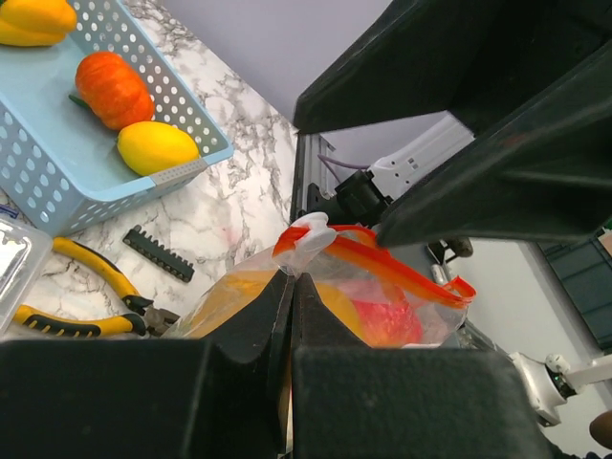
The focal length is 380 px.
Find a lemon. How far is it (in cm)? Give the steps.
Pixel: (151, 147)
Edge pixels: (121, 156), (187, 134)
Apparent span = √((187 - 121)² + (156 - 134)²) = 70 px
Real span ≈ 7.2 cm
Depth = focal length · real span / apparent span = 380 · 7.2 / 70 = 39.1 cm
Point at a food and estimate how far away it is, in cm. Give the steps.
Pixel: (116, 93)
Edge pixels: (93, 110), (136, 72)
Apparent span = √((136 - 93)² + (110 - 72)²) = 57 px
Real span ≈ 6.1 cm
Depth = focal length · real span / apparent span = 380 · 6.1 / 57 = 40.7 cm
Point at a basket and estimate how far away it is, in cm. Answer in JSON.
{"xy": [64, 174], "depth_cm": 26.1}
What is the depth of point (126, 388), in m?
0.030
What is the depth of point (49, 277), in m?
0.297
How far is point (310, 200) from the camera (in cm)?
67.1
